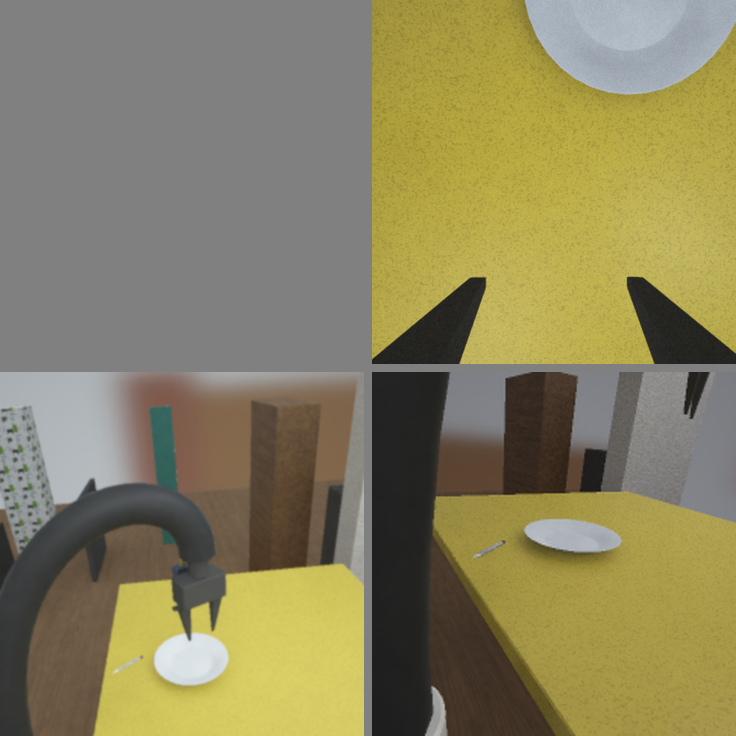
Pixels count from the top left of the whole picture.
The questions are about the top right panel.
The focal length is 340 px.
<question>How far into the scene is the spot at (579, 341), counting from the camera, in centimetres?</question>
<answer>42.9 centimetres</answer>
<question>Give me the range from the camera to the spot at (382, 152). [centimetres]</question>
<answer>38.6 centimetres</answer>
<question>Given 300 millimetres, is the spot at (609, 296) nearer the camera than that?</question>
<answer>nope</answer>
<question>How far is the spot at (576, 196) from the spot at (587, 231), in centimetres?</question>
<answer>4.4 centimetres</answer>
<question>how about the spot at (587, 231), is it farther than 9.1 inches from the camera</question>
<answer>yep</answer>
